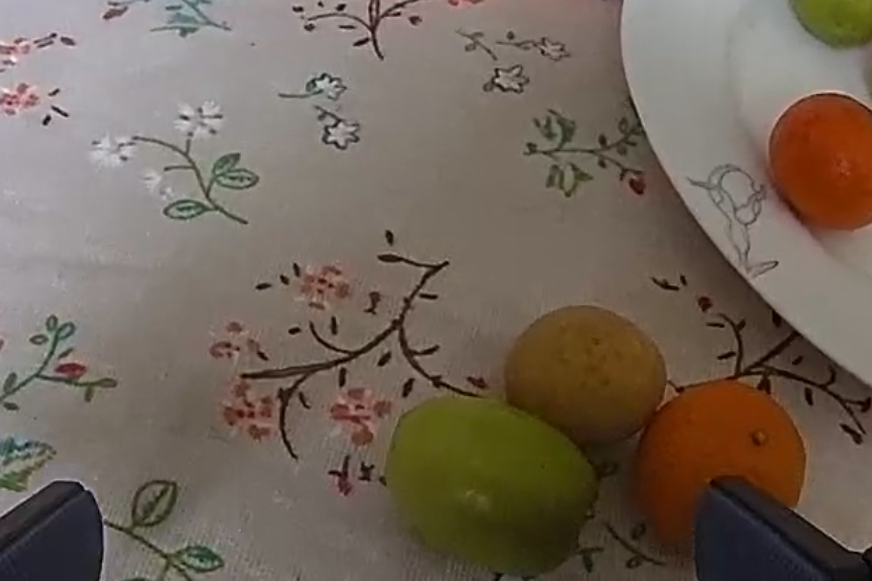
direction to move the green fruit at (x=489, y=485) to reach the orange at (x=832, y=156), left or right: right
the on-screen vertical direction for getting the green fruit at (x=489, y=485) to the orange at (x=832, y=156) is up
